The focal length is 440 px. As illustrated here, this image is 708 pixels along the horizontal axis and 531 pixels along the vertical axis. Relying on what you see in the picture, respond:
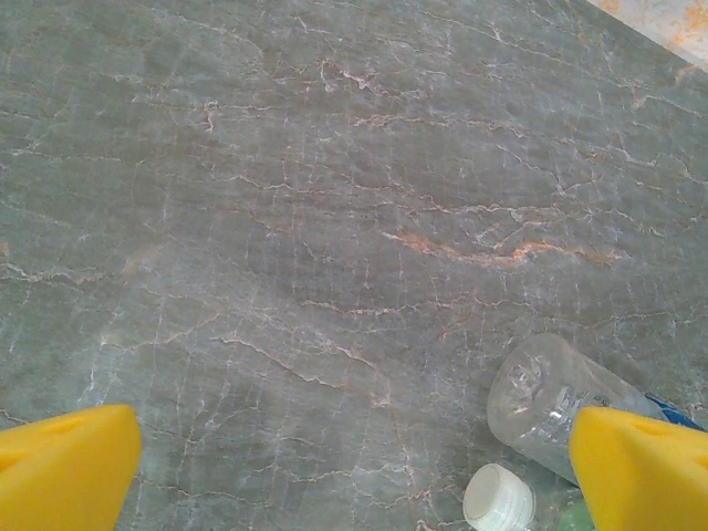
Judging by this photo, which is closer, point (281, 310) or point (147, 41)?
point (281, 310)

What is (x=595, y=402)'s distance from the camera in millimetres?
211

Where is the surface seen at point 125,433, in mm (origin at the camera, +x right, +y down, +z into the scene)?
(-46, 35, 90)

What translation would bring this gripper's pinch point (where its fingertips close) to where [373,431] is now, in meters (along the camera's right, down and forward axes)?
(0.012, 0.057, 0.146)

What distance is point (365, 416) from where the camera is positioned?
24.1 centimetres

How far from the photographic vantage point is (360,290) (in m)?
0.262

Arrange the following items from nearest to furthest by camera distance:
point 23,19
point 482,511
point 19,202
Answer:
point 482,511
point 19,202
point 23,19

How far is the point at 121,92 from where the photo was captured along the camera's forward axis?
10.44 inches

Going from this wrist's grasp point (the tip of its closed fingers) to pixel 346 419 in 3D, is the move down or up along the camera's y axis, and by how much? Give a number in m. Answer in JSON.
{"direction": "down", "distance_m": 0.049}

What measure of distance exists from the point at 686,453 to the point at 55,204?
28.0 cm

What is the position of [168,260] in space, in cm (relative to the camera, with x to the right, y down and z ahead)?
(-10.0, -0.3, 24.2)

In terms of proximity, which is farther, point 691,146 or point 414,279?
point 691,146

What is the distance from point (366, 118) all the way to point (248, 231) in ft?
0.385

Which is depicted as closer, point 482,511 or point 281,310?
point 482,511

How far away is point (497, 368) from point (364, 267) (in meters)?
0.103

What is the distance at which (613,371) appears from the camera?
0.940 feet

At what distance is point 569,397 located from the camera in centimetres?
21.0

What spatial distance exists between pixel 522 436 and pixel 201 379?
6.59 inches

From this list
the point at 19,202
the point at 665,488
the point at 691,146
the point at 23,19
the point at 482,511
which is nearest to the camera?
the point at 665,488

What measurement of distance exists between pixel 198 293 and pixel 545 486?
0.752 ft

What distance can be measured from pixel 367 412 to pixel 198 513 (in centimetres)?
9.8

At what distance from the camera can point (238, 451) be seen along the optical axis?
22.1cm

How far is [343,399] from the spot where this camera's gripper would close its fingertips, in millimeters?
153

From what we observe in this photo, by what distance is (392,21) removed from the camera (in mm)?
334

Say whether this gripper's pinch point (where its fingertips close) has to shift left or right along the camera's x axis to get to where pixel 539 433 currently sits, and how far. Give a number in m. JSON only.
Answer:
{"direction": "right", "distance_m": 0.093}

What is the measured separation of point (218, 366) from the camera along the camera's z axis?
23.1 cm

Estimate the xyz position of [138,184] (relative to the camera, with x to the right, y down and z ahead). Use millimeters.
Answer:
(-122, -48, 251)
